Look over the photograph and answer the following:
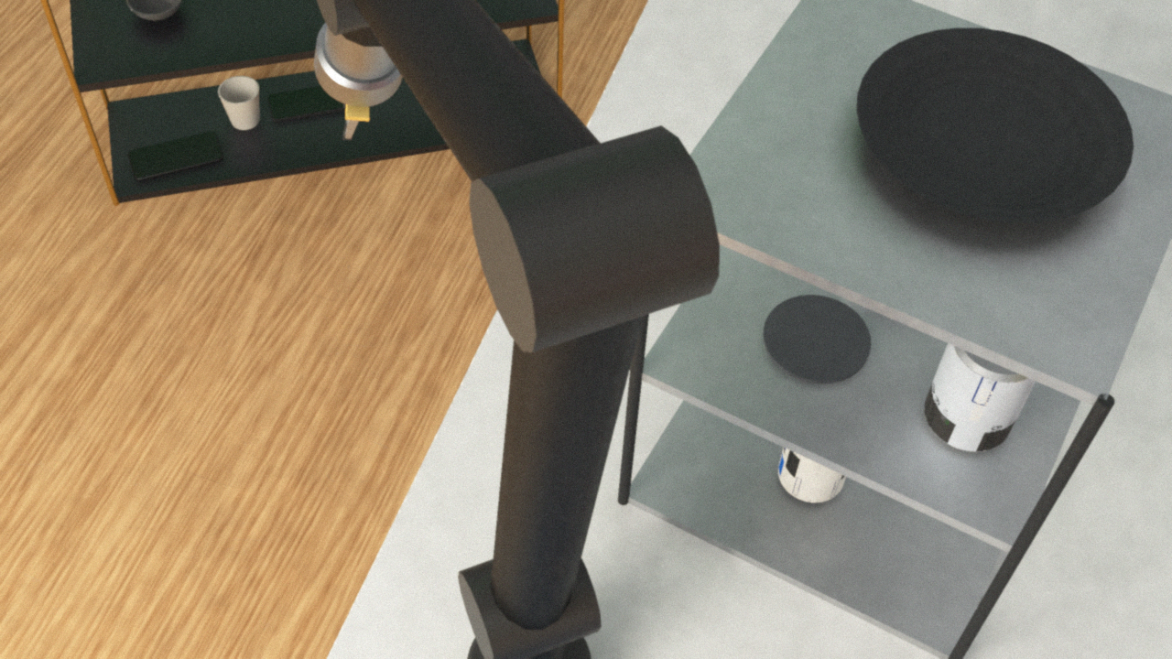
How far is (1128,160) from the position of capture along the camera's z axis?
1.050m

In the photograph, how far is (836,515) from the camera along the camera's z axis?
136.9 centimetres

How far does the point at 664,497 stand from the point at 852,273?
0.440 m

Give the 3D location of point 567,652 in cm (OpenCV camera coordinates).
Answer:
(-1.7, 28.8, 125.0)

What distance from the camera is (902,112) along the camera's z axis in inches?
43.08

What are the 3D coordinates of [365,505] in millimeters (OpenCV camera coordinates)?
(-338, 270, 2145)

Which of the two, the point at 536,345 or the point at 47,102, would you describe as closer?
the point at 536,345

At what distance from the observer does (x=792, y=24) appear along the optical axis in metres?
1.163

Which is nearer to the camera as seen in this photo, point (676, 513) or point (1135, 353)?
point (676, 513)

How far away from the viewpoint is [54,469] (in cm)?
216.7

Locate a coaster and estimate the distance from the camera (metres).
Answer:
(817, 339), 1.228 metres

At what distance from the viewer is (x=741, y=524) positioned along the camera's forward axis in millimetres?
1360

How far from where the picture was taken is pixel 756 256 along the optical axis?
3.346 feet

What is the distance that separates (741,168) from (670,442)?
425 millimetres

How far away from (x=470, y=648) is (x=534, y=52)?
5.672ft

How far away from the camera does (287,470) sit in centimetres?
217.7

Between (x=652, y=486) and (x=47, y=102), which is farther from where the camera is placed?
(x=47, y=102)

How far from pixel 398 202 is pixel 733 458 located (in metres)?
1.266
